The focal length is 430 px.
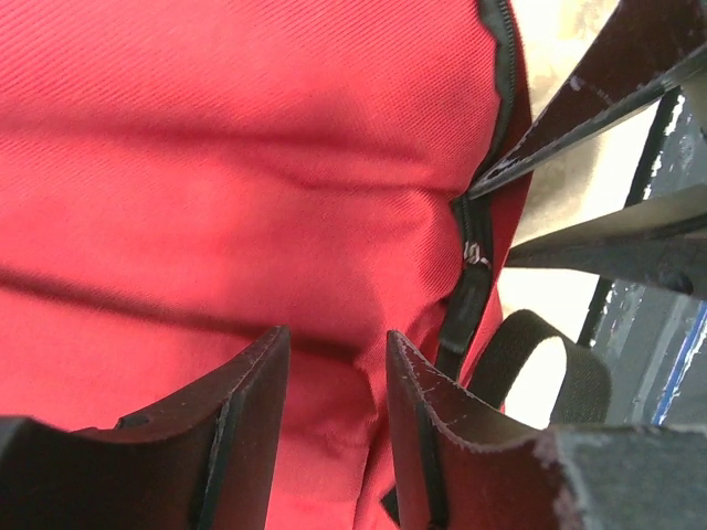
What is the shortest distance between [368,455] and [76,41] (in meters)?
0.166

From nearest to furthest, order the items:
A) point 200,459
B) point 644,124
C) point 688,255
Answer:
1. point 200,459
2. point 688,255
3. point 644,124

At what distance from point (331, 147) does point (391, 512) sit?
0.469ft

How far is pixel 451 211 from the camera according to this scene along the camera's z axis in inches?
6.55

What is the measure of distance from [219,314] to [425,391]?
0.302ft

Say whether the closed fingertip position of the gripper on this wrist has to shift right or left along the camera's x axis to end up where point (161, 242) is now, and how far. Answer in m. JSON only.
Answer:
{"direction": "left", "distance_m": 0.059}

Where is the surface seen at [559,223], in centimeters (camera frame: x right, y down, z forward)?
(9.4, -2.1, 20.3)

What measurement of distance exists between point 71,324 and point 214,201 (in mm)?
65

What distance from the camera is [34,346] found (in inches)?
5.65

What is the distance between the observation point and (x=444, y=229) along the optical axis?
163mm

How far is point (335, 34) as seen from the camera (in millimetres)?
121

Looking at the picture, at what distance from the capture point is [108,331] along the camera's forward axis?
0.489ft

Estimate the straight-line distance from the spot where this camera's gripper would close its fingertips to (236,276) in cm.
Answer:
4.2

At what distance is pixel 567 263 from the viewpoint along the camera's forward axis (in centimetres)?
15.0

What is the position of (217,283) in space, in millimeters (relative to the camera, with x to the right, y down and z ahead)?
(-51, 5, 153)

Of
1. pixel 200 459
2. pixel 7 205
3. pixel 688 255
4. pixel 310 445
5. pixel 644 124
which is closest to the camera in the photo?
pixel 200 459

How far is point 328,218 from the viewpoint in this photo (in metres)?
0.154

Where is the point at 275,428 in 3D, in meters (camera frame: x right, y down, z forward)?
(-0.025, 0.046, 0.124)

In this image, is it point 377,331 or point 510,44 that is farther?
point 377,331

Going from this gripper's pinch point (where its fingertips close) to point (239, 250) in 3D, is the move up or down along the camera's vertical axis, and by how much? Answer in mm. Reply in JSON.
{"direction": "up", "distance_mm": 31}

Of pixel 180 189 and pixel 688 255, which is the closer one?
pixel 688 255

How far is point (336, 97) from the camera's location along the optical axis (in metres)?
0.128

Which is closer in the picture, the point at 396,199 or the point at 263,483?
the point at 263,483

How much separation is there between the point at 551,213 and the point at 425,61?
10.8 centimetres

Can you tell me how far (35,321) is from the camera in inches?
5.60

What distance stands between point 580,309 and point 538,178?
7.3 centimetres

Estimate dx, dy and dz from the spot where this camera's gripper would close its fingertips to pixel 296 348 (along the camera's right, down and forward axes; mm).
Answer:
(-16, 6, 15)
